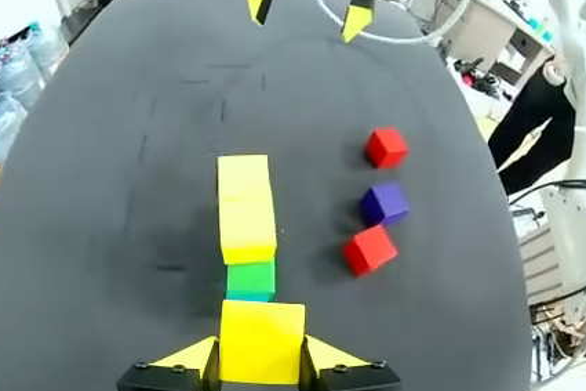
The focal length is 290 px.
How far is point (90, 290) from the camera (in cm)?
22.5
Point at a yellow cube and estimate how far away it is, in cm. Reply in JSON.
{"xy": [262, 333], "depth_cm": 10.5}
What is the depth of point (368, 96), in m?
0.336
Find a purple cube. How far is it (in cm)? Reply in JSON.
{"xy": [385, 206], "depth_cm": 23.8}
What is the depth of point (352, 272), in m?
0.247
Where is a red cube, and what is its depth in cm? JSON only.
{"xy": [370, 250], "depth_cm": 22.3}
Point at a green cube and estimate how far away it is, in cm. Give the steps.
Pixel: (250, 282)
Edges: (228, 280), (275, 280)
Size in the image = 275 − 228 = 47 px
Actual size ≈ 2.9 cm
Depth = focal length × actual size ÷ size in the image = 290 × 2.9 ÷ 47 = 17.9 cm
